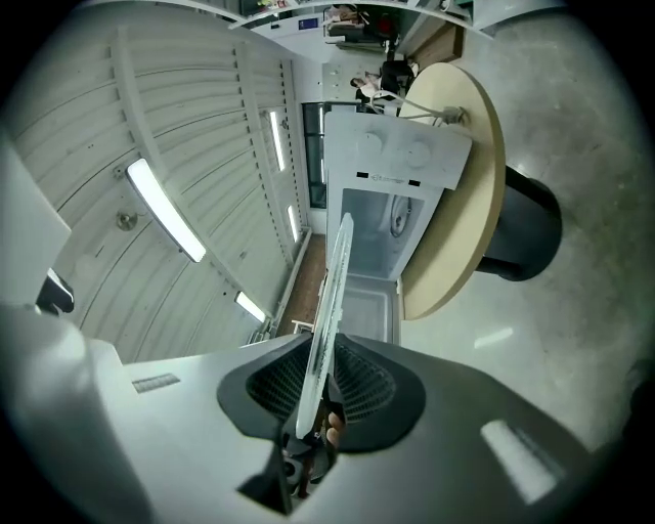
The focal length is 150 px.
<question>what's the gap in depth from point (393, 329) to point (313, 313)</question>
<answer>~4.39 metres</answer>
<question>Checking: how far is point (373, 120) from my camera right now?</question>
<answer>~0.19 metres</answer>
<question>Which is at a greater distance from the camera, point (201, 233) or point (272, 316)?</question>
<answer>Point (272, 316)</answer>
